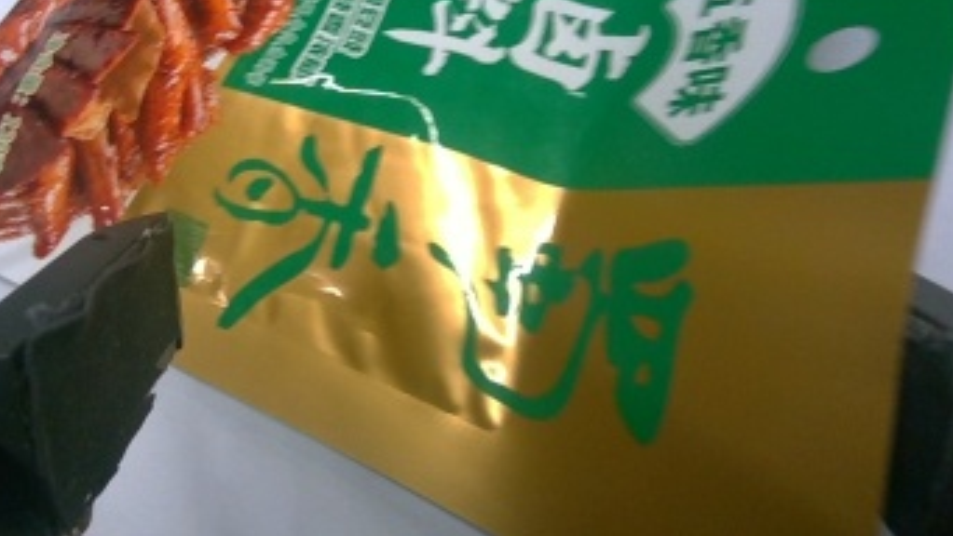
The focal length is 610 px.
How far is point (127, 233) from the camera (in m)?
0.08
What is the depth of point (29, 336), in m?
0.06
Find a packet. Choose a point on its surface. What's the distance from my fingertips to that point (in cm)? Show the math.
Where the fingertips would meet: at (446, 238), depth: about 11.2 cm
Packet: at (546, 194), depth: about 11.1 cm
Forward = object depth - fingertip depth = 11.1 - 11.2 = -0.1 cm
Right of the fingertips: about 1.8 cm
Down from the fingertips: about -0.8 cm
Total distance = sqrt(forward^2 + right^2 + down^2) = sqrt((-0.1)^2 + 1.8^2 + (-0.8)^2) = 2.0 cm
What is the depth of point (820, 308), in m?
0.09
